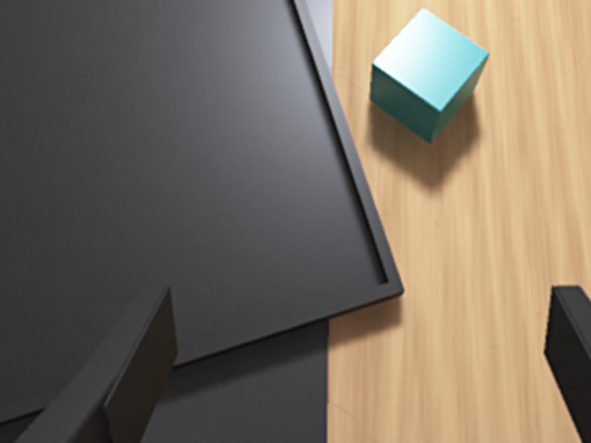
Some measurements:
how far forward must the claw go to be level with the block -> It's 6.9 inches.
What is the lateral distance, with direction, from the gripper tips to the block? -> Close to 1.3 inches right.
Does the TCP fall short of the point at column 349, row 298 after 10 inches along its heading? -> Nope.
How far left or right should I steer the arm to line up with the point at column 349, row 298? -> That's 0.2 inches left.
The block relative to the end effector axis, up/down, as seen from the wrist camera? -> You need 0.8 inches up.
